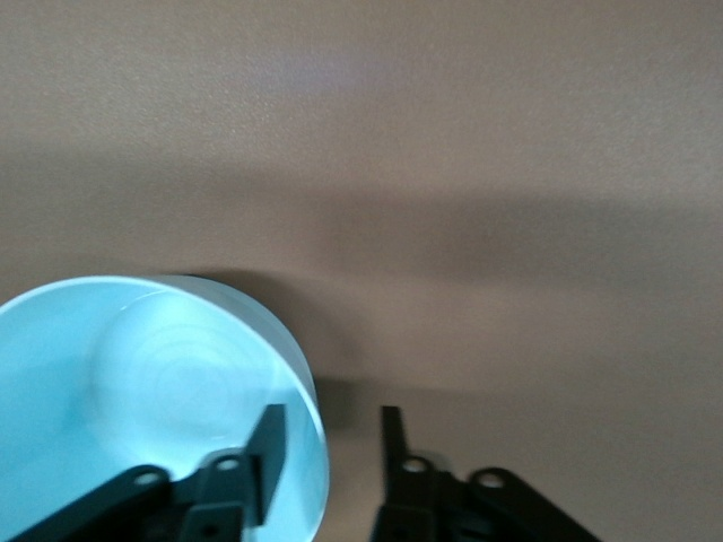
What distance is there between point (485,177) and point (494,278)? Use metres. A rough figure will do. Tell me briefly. From point (485,177) to point (494,278) it is 0.04 m.
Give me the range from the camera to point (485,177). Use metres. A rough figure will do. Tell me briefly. The depth at point (485,177) is 0.15 m.
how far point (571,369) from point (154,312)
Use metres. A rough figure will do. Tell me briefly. The Euclidean distance from point (571,369) to point (154,312) measures 0.16 m.
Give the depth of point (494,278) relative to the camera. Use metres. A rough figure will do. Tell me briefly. The photo places point (494,278) at a depth of 0.16 m.
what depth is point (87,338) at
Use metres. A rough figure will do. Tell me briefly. The distance from the camera to point (87,338) is 0.16 m.
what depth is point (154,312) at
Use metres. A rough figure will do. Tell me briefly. The camera is separated from point (154,312) by 0.16 m.
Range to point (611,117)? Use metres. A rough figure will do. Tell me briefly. The camera sees point (611,117) at a depth of 0.15 m.
